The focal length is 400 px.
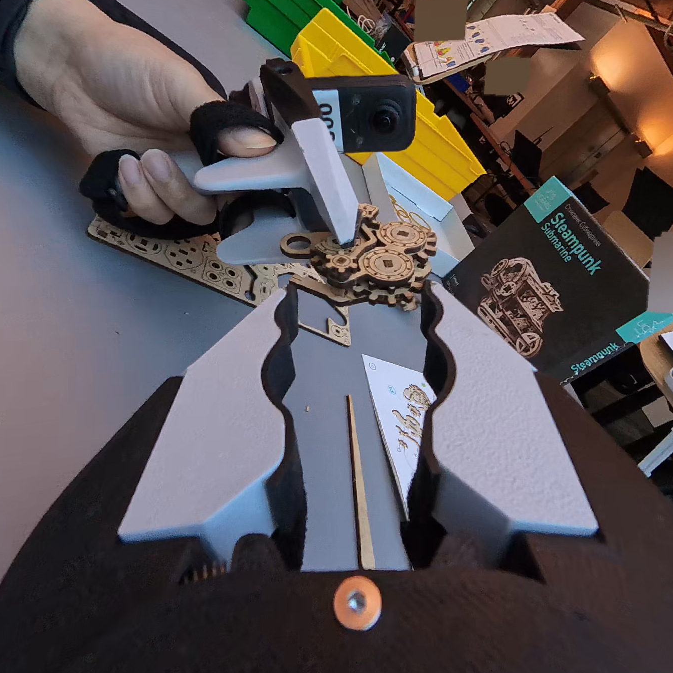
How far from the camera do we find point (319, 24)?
23.56 inches

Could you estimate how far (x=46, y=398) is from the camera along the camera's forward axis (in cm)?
17.3

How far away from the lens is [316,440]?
0.240 metres

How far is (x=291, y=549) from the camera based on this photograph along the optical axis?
0.190m

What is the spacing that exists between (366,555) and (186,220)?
21.1cm

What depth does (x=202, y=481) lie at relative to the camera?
7.2 cm

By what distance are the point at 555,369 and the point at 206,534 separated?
0.352m

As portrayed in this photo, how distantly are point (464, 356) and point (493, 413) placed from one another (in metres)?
0.019

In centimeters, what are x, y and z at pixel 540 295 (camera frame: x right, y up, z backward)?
(20.1, 4.1, -37.7)

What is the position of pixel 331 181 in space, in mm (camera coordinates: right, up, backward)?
(-1, 59, -151)

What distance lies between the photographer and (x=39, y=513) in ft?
0.495

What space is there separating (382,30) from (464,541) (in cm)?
140.0

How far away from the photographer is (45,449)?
0.162 m

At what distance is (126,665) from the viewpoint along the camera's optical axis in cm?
4.8

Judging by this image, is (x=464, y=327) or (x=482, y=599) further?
(x=464, y=327)
